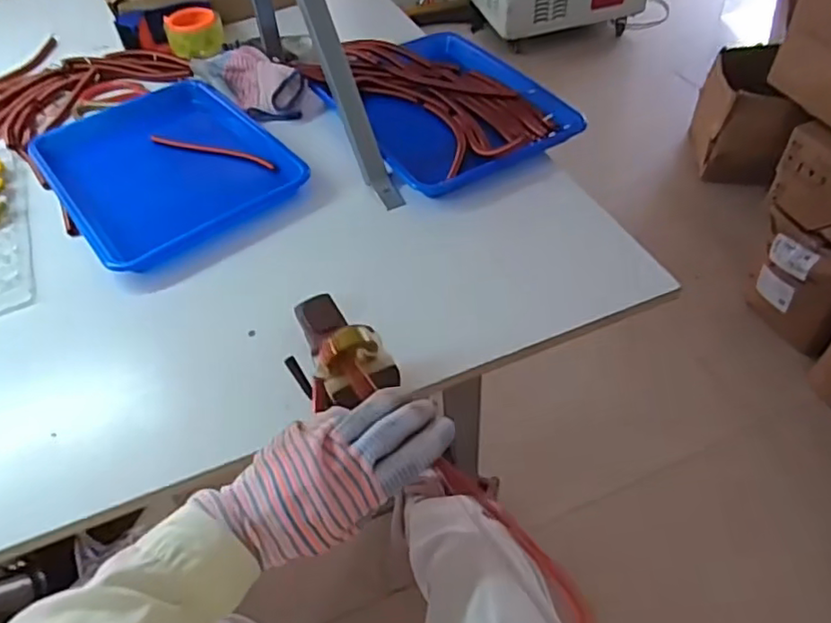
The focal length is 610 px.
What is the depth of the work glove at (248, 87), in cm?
87.0
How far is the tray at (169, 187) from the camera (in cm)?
77.4
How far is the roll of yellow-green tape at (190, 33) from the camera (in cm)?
98.1
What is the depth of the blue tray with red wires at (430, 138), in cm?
81.5
